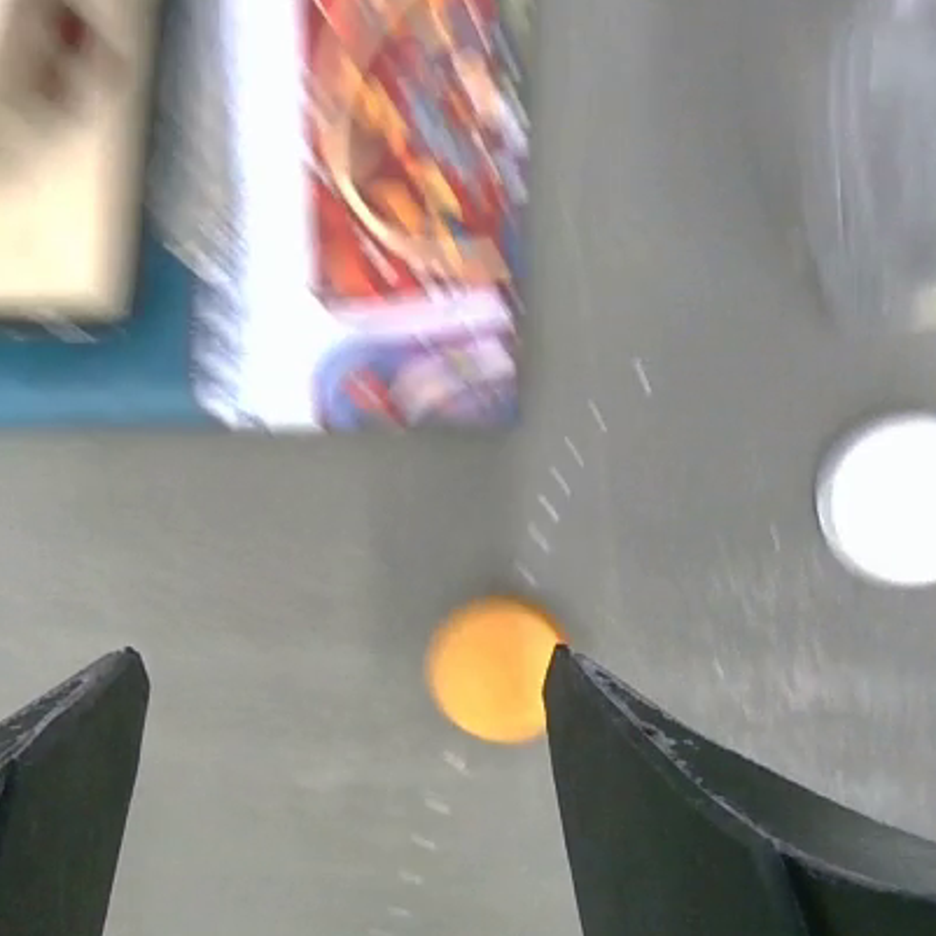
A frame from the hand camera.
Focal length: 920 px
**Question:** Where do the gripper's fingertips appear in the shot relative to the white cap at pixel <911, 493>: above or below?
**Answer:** below

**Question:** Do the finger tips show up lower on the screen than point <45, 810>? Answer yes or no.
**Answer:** no

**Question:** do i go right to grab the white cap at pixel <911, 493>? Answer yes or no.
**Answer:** yes

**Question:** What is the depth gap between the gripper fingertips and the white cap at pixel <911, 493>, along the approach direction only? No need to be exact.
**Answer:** ~8 centimeters

